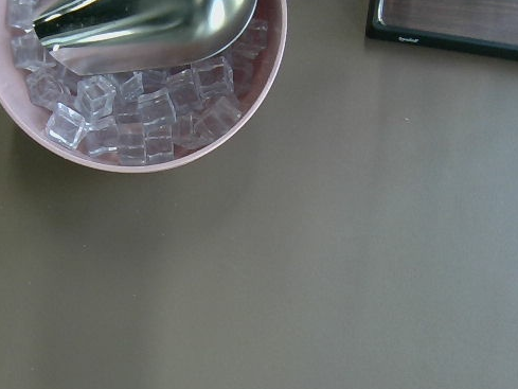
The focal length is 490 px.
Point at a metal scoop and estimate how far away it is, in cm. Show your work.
Position in the image: (147, 25)
Edges: (37, 36), (238, 36)
Size in pixels = 238 - 37 = 201 px
Actual size ≈ 13.2 cm
Depth = focal length × actual size / size in pixels = 490 × 13.2 / 201 = 32.2 cm
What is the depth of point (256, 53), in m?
0.344
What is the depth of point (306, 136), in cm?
40.1
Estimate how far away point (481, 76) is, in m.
0.403
